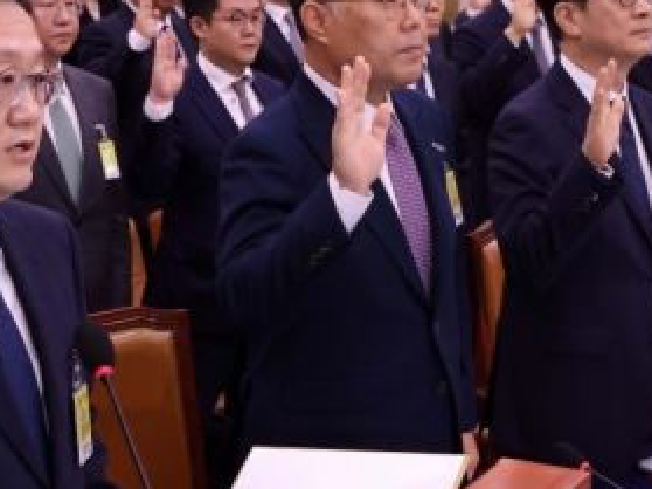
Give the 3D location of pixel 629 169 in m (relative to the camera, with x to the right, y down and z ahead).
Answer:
(0.50, -0.12, 2.64)

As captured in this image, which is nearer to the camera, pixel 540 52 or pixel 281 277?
pixel 281 277

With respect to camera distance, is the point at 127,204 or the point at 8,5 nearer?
the point at 8,5

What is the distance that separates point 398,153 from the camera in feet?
8.36

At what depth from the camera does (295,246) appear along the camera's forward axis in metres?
2.24

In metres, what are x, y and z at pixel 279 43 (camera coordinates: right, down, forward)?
(-0.17, -0.73, 5.68)

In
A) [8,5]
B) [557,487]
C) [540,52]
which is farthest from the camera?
[540,52]

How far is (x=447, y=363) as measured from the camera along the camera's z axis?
2529mm

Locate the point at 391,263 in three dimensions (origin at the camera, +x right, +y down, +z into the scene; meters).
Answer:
(0.10, 0.03, 2.46)

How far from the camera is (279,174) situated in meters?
2.44

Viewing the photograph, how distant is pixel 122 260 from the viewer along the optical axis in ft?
12.7

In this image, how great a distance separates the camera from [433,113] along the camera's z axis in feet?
8.97

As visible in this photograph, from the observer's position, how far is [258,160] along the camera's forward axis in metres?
2.46

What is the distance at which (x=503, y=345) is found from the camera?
281 cm

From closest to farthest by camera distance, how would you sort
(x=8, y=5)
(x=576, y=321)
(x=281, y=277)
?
(x=8, y=5)
(x=281, y=277)
(x=576, y=321)

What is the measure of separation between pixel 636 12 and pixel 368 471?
119 cm

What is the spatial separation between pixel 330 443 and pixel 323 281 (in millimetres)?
263

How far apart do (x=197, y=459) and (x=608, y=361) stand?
0.72m

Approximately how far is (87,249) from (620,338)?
4.93 feet

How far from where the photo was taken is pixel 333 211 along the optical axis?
2.21m

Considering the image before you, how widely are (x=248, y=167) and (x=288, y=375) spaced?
34 cm

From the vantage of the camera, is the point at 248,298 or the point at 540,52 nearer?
the point at 248,298

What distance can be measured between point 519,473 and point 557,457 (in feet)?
4.33
